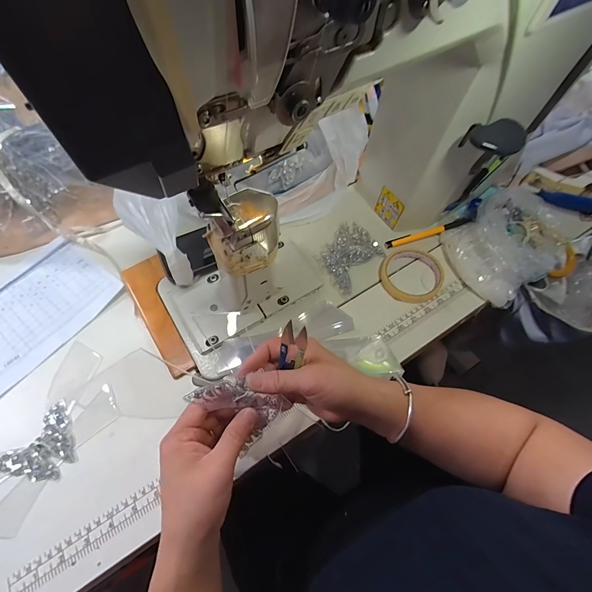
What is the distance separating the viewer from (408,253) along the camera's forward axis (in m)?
0.513

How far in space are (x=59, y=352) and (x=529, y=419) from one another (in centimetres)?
58.6

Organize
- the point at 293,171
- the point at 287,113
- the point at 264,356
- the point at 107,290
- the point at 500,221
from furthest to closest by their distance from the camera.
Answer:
the point at 293,171, the point at 107,290, the point at 500,221, the point at 264,356, the point at 287,113

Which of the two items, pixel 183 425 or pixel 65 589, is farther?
pixel 65 589

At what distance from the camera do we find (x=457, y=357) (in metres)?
1.033

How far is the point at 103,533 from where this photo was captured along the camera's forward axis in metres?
0.340

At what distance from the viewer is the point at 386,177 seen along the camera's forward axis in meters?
0.484

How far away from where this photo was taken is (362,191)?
1.829 feet

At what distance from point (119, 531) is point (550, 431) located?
448 mm

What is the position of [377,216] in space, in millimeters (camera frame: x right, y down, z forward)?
(138, -135, 551)

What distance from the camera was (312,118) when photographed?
0.787 ft

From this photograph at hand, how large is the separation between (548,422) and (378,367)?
174mm

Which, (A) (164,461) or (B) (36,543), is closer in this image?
(A) (164,461)

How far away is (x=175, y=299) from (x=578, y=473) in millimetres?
466

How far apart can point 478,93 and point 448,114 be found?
0.036m

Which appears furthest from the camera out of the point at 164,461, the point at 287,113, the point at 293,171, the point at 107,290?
the point at 293,171

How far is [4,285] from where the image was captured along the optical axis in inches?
20.50

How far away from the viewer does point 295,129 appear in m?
0.244

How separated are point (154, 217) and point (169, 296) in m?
0.113

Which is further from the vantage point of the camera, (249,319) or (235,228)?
(249,319)

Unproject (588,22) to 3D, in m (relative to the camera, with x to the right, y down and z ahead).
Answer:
(0.306, -0.286, 0.338)

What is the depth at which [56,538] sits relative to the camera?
339mm

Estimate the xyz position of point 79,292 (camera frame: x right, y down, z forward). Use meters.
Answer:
(-0.339, -0.006, 0.506)
